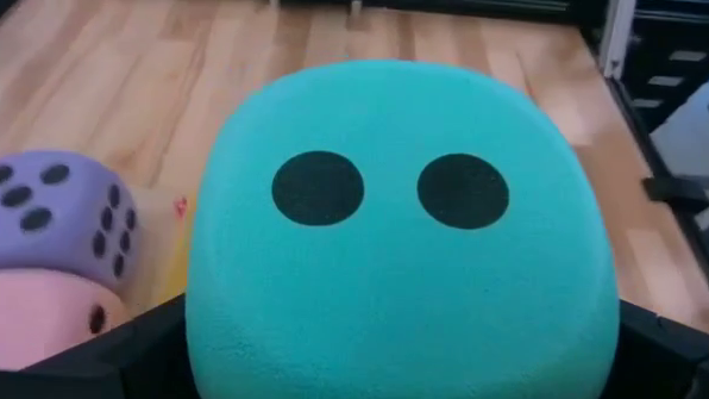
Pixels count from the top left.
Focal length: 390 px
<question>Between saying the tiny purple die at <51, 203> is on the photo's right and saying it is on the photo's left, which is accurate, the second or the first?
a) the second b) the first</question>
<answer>a</answer>
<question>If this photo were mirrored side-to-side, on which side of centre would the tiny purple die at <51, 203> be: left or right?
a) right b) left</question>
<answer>a</answer>
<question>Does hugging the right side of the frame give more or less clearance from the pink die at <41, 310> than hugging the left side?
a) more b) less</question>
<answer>a</answer>
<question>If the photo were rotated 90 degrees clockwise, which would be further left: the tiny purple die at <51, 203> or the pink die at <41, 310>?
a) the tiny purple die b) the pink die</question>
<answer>b</answer>
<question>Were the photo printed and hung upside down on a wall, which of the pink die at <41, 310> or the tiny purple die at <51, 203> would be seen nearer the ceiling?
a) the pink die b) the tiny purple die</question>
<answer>a</answer>
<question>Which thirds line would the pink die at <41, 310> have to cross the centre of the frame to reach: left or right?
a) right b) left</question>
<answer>a</answer>
